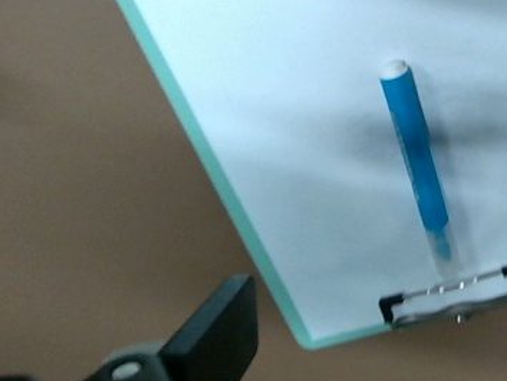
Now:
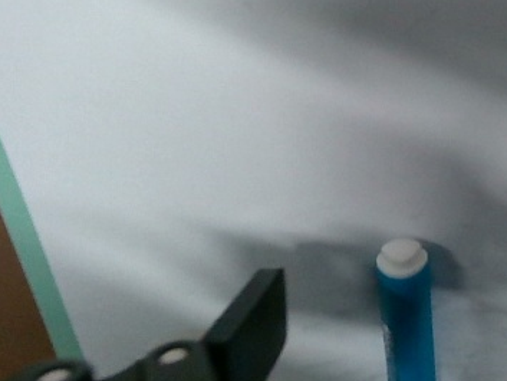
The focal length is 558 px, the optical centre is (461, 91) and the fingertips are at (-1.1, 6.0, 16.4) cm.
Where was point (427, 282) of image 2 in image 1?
[411, 80]
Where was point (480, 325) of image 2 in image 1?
[449, 108]
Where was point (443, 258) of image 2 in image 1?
[418, 69]
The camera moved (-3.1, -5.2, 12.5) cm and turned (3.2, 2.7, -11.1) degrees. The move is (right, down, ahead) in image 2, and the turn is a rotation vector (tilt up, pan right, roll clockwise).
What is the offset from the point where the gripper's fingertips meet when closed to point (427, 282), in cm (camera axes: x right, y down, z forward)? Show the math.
Match in image 1: (411, 80)
Lens distortion: small
Corrected for the turn = (411, 80) rotated by (-3.2, -2.7, 11.1) degrees = (385, 99)
Parallax in y = 99 - 282 = -183 px
Pixels from centre = 99 - 91 = 8 px
Depth = (focal length * move down - pixels from centre * move ahead) / parallax = (558 * (-5.2) - 8 * 12.5) / (-183) = (-2901.6 - 100) / (-183) = -3001.6 / (-183) = 16.4 cm
Right of the camera = (x - centre x) * depth / focal length = (427 - 461) * 16.4 / 558 = -1.0 cm
Down from the camera = (y - centre y) * depth / focal length = (282 - 91) * 16.4 / 558 = 5.6 cm
From the fingertips = (right, down, depth) - fingertips = (-1.0, 5.6, 16.4) - (-1.1, 6.0, 16.4) = (0.1, -0.4, 0.0) cm
Between the fingers? yes
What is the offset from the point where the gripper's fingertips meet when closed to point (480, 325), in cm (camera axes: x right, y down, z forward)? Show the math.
Match in image 1: (449, 108)
Lens distortion: small
Corrected for the turn = (449, 108) rotated by (-3.2, -2.7, 11.1) degrees = (417, 134)
Parallax in y = 134 - 325 = -191 px
Pixels from centre = 134 - 91 = 43 px
Depth = (focal length * move down - pixels from centre * move ahead) / parallax = (558 * (-5.2) - 43 * 12.5) / (-191) = (-2901.6 - 537.5) / (-191) = -3439.1 / (-191) = 18.0 cm
Right of the camera = (x - centre x) * depth / focal length = (480 - 461) * 18.0 / 558 = 0.6 cm
Down from the camera = (y - centre y) * depth / focal length = (325 - 91) * 18.0 / 558 = 7.5 cm
From the fingertips = (right, down, depth) - fingertips = (0.6, 7.5, 18.0) - (-1.1, 6.0, 16.4) = (1.7, 1.5, 1.6) cm
Between the fingers? no
